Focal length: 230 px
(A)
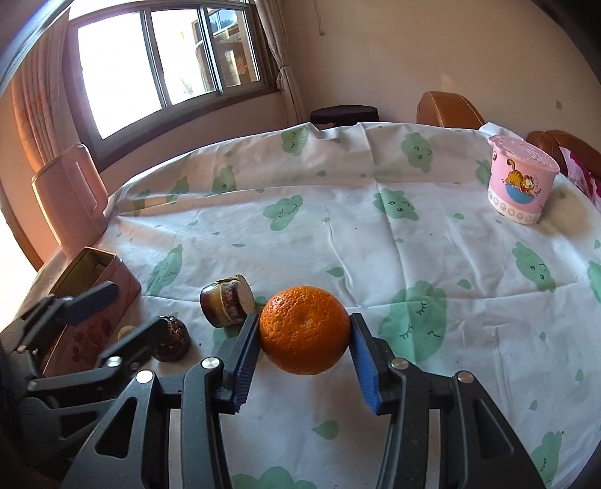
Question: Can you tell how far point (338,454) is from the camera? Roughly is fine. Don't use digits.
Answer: nine centimetres

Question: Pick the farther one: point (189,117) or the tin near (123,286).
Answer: point (189,117)

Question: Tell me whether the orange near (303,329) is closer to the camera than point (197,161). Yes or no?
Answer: yes

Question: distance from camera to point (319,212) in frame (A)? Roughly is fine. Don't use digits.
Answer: twenty-four centimetres

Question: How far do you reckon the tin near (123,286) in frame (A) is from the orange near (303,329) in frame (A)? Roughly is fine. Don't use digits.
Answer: twenty centimetres

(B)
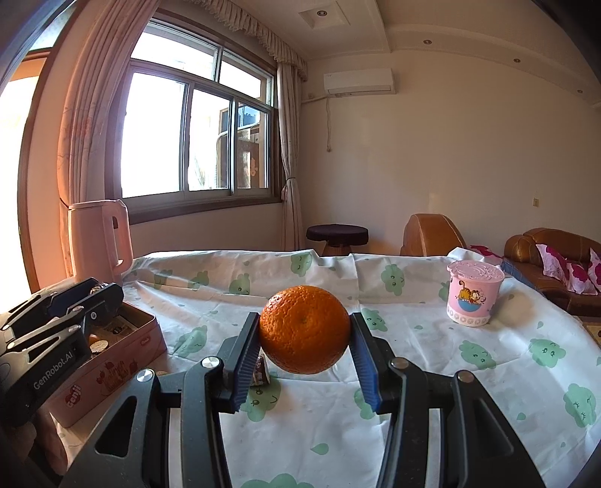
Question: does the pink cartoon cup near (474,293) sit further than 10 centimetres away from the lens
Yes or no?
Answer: yes

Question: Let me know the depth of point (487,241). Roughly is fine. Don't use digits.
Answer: one hundred eighty-eight centimetres

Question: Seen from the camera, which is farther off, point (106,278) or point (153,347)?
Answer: point (106,278)

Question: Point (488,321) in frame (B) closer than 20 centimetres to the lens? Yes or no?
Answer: no

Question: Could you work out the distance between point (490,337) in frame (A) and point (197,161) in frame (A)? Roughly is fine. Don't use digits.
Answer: forty-four centimetres

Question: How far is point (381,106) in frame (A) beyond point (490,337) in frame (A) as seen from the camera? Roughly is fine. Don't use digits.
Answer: one hundred sixty-nine centimetres

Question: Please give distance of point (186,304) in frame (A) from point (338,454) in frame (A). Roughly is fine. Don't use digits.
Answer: sixteen centimetres

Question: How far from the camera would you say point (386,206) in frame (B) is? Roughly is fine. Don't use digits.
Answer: two hundred thirty centimetres

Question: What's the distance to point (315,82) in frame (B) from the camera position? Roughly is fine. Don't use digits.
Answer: two hundred twenty-one centimetres

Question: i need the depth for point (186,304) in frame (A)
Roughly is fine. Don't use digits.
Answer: eighteen centimetres

